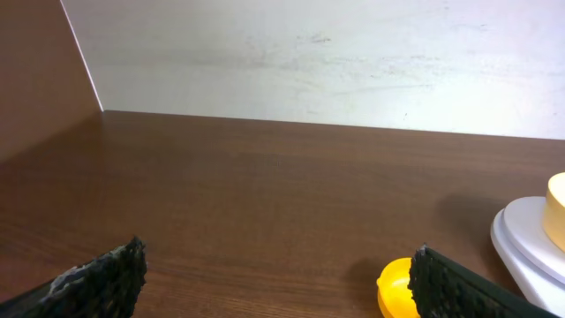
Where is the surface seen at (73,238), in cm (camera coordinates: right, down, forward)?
(-24.3, 9.2, 33.0)

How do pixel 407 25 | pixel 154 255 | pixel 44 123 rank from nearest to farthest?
pixel 154 255, pixel 407 25, pixel 44 123

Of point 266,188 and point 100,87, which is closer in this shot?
point 266,188

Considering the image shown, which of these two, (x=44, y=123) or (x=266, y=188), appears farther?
(x=44, y=123)

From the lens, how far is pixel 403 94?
1.847 feet

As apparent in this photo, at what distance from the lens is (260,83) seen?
599mm

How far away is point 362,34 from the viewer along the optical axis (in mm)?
524

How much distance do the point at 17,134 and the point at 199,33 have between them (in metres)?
0.371

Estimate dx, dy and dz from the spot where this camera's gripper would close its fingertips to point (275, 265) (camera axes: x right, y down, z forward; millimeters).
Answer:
(-6, 77, 204)

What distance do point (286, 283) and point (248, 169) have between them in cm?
21.8

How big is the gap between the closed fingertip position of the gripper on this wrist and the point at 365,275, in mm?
227

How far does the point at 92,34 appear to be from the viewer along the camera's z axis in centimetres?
60.7

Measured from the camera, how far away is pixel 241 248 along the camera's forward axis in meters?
0.318

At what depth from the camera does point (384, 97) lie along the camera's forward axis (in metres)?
0.573

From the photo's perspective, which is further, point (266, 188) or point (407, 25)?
point (407, 25)

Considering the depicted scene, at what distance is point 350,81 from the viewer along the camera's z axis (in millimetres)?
569

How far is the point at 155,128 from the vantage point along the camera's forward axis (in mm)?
599

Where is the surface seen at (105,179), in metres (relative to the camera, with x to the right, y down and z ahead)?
(-0.271, 0.031, 0.434)

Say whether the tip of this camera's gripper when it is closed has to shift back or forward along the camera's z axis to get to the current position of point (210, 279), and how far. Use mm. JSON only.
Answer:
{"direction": "forward", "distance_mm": 189}

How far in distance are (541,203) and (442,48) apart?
1.037 feet

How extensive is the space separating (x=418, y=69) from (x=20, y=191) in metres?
0.682

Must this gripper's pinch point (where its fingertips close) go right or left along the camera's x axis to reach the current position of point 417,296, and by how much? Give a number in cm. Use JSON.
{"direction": "right", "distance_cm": 4.7}

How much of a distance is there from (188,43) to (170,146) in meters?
0.219

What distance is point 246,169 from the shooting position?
462 millimetres

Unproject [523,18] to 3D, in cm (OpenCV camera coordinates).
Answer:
(40.1, -23.5, 47.2)

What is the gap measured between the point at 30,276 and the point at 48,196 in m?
0.151

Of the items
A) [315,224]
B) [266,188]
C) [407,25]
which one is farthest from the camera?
[407,25]
